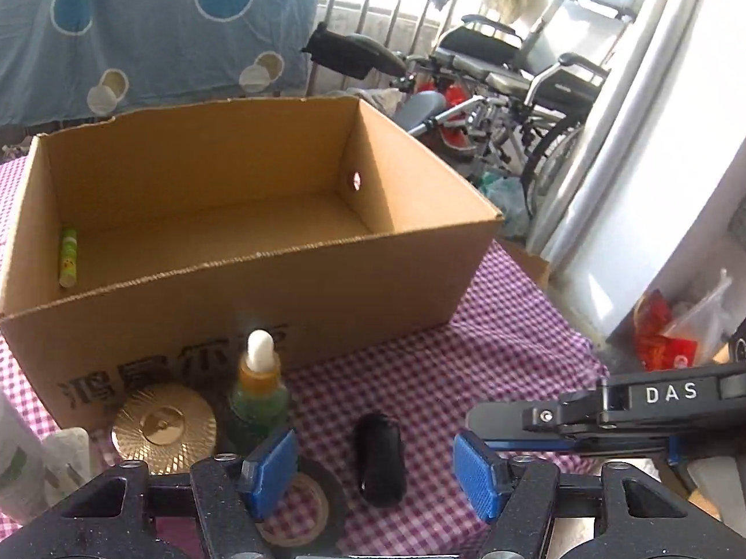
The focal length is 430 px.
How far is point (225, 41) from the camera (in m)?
1.132
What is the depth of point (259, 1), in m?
1.070
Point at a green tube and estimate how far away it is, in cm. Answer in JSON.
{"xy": [68, 257], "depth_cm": 26.7}
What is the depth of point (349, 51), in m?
0.981
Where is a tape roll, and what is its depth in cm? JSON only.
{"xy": [300, 507], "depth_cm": 20.8}
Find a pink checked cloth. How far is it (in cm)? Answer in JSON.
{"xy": [490, 361], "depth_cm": 32.3}
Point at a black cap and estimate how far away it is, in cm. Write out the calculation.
Location: (379, 460)
Opposite edges: (352, 463), (404, 457)
Size in the image = √((404 − 352)² + (463 − 457)²) = 52 px
Real size ≈ 2.9 cm
Distance = focal length × real size / size in the image = 430 × 2.9 / 52 = 24.0 cm
